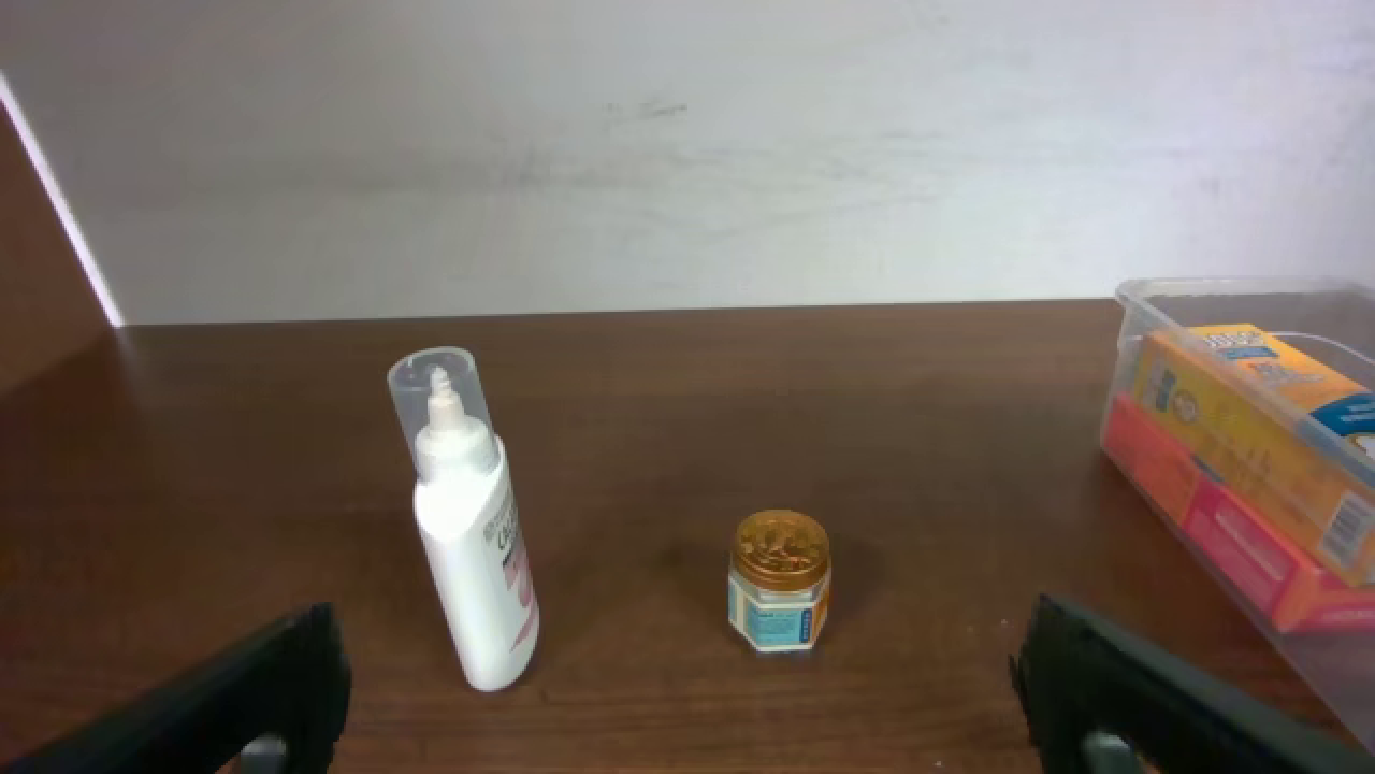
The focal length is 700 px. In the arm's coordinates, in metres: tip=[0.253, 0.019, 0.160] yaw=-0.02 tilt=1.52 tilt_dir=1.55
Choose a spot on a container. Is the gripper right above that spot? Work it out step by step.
Container: at (1238, 418)
Where the gripper would land: below the picture
Error right in the picture ≈ 0.245 m
Error up in the picture ≈ 0.199 m
Picture right, in the arm's axes = (cos(yaw), sin(yaw)) = (cos(-0.02), sin(-0.02)) = (1.000, -0.020)
Picture up, in the arm's axes = (-sin(yaw), cos(yaw)) = (0.020, 1.000)
Move = error right × picture right + error up × picture up = 0.245 × (1.000, -0.020) + 0.199 × (0.020, 1.000) = (0.249, 0.194) m
Target = tip + move = (0.253, 0.019) + (0.249, 0.194) = (0.502, 0.213) m
Distance to move = √(0.249² + 0.194²) = 0.316 m
Lined up (within 0.02 m)? 0.316 ≥ 0.02, so no
